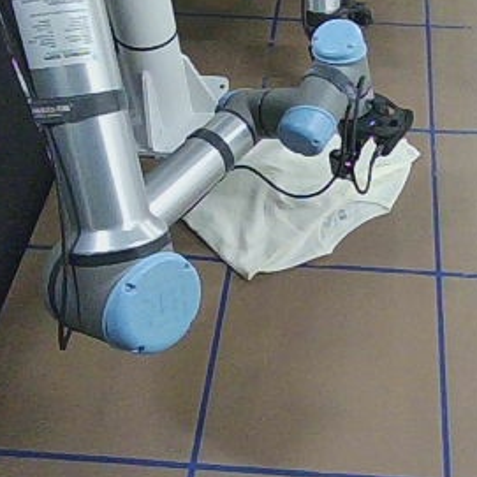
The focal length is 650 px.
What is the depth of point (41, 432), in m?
1.050
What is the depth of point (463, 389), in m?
1.096
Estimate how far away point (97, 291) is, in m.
0.687
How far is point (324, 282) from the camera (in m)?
1.225
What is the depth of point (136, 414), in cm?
106.7
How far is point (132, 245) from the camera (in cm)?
67.9
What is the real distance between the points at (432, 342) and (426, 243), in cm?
22.2
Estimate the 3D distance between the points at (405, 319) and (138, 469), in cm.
52.0
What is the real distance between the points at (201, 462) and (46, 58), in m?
0.644
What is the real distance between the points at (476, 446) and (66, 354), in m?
0.710
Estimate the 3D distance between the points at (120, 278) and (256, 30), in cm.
118.2
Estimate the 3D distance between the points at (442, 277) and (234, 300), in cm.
39.3
